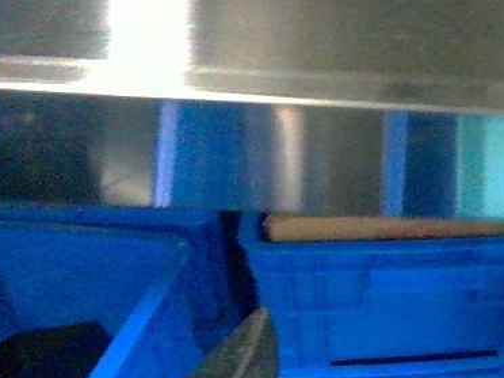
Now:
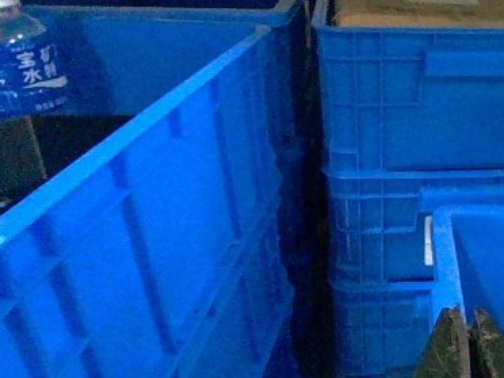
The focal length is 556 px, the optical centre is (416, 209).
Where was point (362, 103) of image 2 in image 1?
[299, 312]
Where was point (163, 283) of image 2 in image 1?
out of view
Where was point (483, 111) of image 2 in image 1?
[435, 312]
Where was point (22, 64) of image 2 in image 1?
out of view
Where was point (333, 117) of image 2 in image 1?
hidden
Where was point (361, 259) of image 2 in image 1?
out of view
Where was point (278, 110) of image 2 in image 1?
[205, 313]
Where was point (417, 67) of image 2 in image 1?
[361, 277]
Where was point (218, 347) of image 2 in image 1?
out of view
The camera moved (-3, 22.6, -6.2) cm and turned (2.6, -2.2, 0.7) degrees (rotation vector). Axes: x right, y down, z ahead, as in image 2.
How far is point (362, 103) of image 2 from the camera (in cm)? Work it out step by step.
Same point in image 1: (299, 312)
Lens distortion: small
Corrected for the turn = (299, 312) rotated by (-2.6, 2.2, -0.7) degrees = (322, 339)
Parallax in y = 339 − 103 = 236 px
Pixels from centre = 339 − 209 = 130 px
Depth = (focal length × move down − pixels from centre × move ahead) ÷ parallax = (556 × 22.6 − 130 × (-6.2)) ÷ 236 = (12565.6 − (-806)) ÷ 236 = 13371.6 ÷ 236 = 56.7 cm
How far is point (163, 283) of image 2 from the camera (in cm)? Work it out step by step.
Same point in image 1: out of view, so can't triangulate
Depth ≈ 34.8 cm
